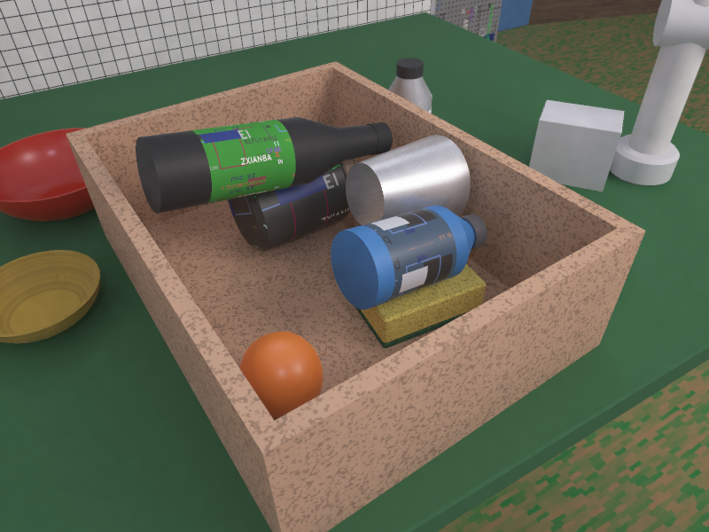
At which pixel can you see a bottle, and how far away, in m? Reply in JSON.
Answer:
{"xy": [247, 159], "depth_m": 0.445}

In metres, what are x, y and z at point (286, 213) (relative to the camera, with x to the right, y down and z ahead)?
(-0.064, -0.050, 0.520)

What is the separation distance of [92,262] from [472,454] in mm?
372

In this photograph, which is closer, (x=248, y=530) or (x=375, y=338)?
(x=248, y=530)

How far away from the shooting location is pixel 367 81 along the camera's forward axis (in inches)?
23.44

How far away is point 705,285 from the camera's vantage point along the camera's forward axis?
517mm

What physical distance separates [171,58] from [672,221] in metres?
0.818

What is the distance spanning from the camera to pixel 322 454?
0.295 meters

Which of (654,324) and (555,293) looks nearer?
(555,293)

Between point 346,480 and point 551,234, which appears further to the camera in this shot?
point 551,234

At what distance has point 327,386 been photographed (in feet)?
1.425

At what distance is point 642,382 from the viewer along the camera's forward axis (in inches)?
17.13

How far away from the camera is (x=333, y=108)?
0.658m

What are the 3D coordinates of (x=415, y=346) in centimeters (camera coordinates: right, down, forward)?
(3.4, 4.5, 31.1)

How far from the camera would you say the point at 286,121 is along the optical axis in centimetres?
47.7

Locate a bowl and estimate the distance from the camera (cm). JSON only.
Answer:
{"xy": [42, 178], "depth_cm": 66.4}

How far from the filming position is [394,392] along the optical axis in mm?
304

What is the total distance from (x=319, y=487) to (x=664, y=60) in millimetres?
548

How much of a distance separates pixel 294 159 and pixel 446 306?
0.585 feet
